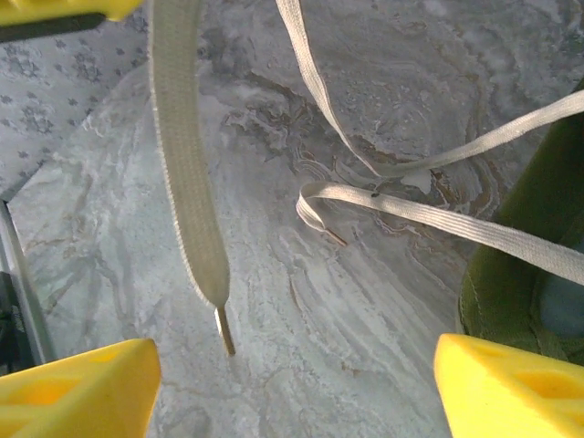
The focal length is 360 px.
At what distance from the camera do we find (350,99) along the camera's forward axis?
0.303 m

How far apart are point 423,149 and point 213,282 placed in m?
0.194

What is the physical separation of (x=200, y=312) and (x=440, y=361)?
20.8 cm

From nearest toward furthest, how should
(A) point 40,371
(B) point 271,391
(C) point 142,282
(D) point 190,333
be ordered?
1. (A) point 40,371
2. (B) point 271,391
3. (D) point 190,333
4. (C) point 142,282

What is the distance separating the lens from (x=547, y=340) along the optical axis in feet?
0.395

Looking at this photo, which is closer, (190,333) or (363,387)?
(363,387)

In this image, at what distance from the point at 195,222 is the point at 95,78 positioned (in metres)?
0.622

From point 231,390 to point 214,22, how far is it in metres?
0.485

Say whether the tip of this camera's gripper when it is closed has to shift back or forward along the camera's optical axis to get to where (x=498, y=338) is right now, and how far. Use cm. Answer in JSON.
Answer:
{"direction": "forward", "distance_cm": 3.4}

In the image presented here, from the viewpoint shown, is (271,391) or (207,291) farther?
(271,391)

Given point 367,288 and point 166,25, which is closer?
point 166,25

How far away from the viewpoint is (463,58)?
26.7cm

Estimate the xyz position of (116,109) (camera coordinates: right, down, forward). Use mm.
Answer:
(-259, -160, 518)

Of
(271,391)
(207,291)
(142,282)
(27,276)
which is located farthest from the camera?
(27,276)

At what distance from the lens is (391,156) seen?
25.5cm

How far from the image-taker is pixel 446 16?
29.7cm

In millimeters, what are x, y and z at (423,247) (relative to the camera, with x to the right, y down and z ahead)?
(78, 17, 213)

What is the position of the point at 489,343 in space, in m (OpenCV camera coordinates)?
(0.047, 0.030, 0.084)

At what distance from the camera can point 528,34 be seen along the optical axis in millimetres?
251

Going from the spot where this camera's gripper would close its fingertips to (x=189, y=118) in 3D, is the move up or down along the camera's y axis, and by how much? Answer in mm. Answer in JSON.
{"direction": "up", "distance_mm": 60}

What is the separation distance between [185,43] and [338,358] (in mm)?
180

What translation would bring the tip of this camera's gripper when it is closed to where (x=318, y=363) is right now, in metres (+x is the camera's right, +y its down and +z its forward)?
(0.014, 0.049, 0.115)

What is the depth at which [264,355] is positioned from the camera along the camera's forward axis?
22.7 cm

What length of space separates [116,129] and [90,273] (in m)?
0.226

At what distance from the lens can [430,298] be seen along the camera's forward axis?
19.7 centimetres

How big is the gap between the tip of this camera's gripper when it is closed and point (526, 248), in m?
0.108

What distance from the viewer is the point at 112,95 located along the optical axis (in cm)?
55.3
